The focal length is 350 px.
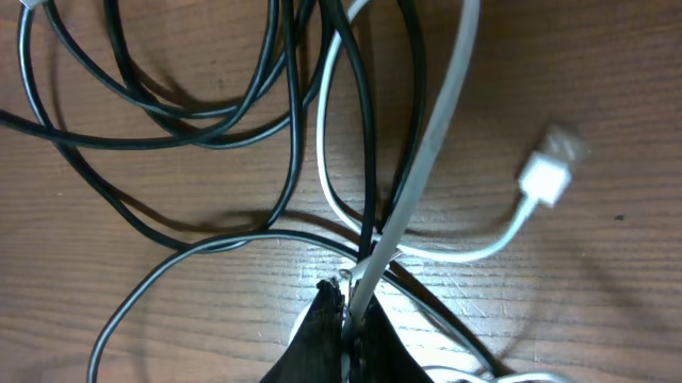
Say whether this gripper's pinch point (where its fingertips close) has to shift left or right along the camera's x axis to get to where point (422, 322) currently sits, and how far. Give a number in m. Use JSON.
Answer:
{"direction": "right", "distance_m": 0.039}

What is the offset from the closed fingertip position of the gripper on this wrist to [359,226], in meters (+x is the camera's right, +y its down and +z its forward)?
(0.010, -0.019, 0.060)

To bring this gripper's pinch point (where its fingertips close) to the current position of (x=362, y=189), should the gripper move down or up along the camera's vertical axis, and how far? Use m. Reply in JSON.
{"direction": "up", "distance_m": 0.035}

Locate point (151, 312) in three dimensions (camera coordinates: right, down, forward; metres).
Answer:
(-0.104, 0.068, 0.192)

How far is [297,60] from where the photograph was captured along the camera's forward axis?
0.149 meters

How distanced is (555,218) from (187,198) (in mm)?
168

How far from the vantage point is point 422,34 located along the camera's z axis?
0.136 metres

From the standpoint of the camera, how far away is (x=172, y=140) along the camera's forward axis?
164 millimetres

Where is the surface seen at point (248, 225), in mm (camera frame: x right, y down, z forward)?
(-43, 17, 169)

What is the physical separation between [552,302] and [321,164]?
0.375 ft

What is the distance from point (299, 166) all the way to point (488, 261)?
9.2cm

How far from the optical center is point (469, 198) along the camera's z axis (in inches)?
5.68

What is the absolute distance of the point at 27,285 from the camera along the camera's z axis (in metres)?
0.209

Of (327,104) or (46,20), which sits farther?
(46,20)

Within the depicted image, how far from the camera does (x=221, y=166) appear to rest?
0.546 ft

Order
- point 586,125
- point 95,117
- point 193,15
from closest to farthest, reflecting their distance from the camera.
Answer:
point 586,125 → point 193,15 → point 95,117

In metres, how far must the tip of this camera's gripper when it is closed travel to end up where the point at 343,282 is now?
0.067

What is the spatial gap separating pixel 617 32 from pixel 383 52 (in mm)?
84

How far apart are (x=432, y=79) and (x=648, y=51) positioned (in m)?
0.075

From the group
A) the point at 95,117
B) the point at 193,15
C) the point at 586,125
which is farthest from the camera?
the point at 95,117

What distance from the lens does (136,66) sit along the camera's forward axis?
0.548 ft

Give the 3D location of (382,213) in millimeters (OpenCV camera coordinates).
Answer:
(19, 10, 153)

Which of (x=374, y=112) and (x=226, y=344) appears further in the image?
(x=226, y=344)

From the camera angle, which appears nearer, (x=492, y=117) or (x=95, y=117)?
(x=492, y=117)

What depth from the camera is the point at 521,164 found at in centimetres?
13.8

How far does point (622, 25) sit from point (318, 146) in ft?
0.396

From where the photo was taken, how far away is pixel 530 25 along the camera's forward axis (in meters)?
0.128
